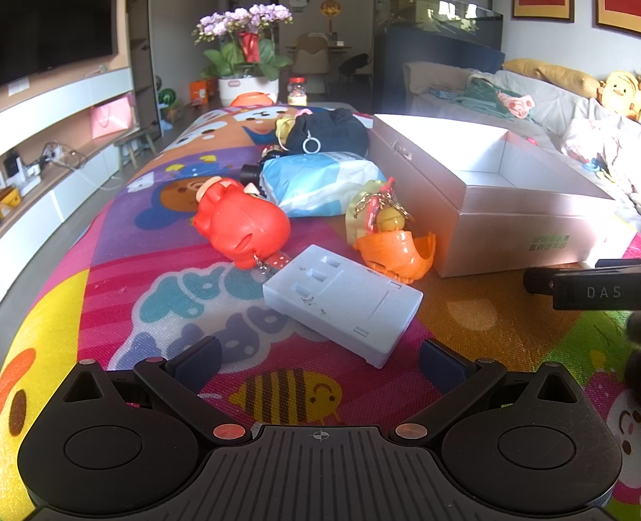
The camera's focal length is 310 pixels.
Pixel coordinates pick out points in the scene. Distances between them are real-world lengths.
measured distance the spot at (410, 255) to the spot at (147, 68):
295.6 cm
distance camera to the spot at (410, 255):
16.9 cm
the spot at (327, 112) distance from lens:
30.3 cm
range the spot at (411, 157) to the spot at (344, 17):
547.2 cm
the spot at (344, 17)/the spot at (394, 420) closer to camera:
The spot at (394, 420)
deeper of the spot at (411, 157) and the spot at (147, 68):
The spot at (147, 68)
